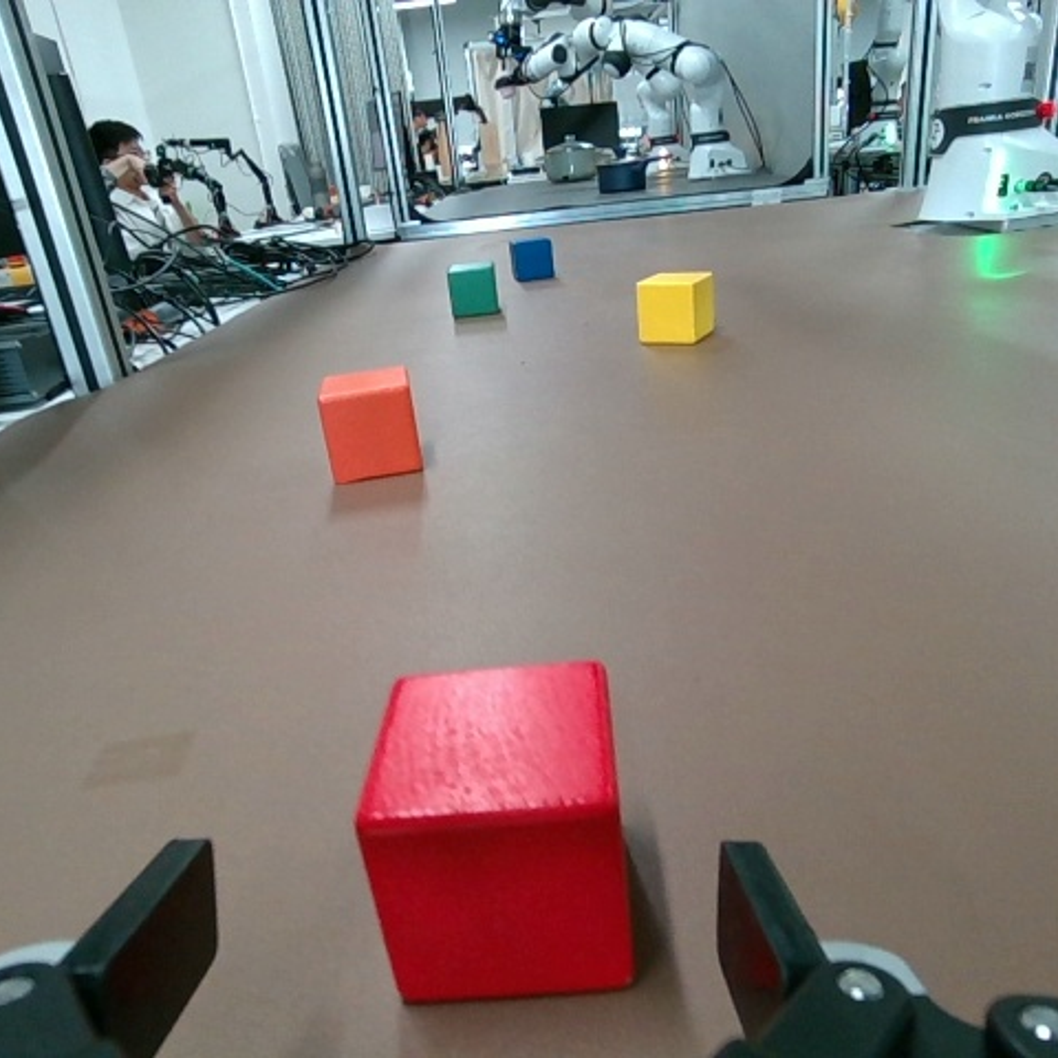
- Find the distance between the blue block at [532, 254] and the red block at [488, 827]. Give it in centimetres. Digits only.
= 105.4
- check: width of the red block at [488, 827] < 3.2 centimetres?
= No.
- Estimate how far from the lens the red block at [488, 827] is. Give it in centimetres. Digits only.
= 15.4
